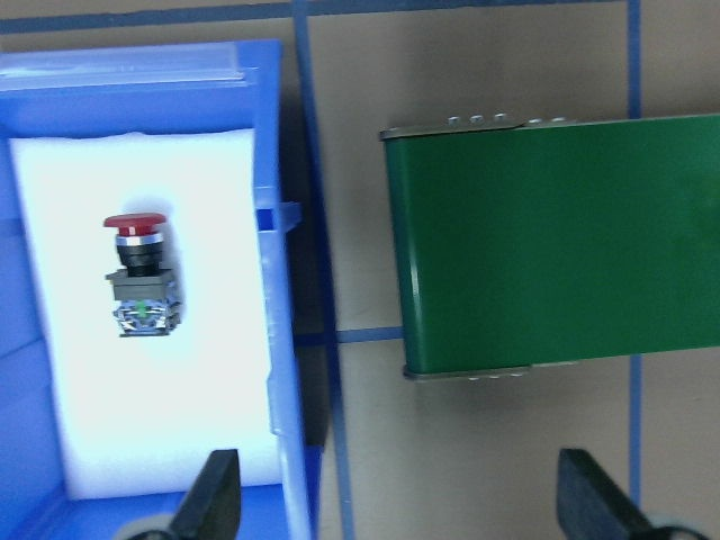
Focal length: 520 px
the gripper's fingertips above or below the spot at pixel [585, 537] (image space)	Above.
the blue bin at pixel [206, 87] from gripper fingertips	9.8 inches.
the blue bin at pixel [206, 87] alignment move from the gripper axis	Left by 4.2 inches, up by 5.9 inches.
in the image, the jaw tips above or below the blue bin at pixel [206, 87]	Below.
